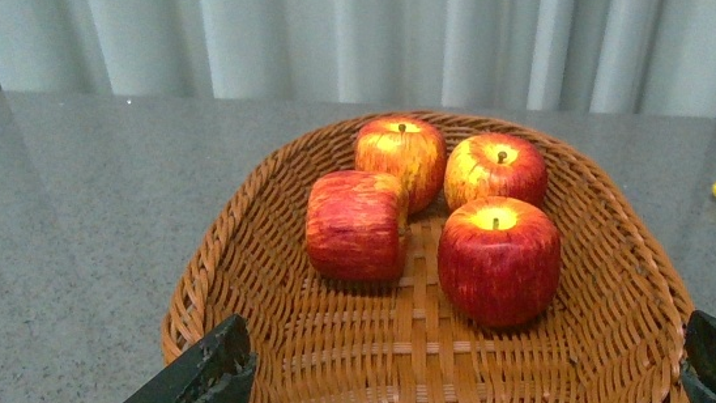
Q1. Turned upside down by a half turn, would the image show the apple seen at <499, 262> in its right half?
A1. No

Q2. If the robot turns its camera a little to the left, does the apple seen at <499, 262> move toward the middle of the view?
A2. No

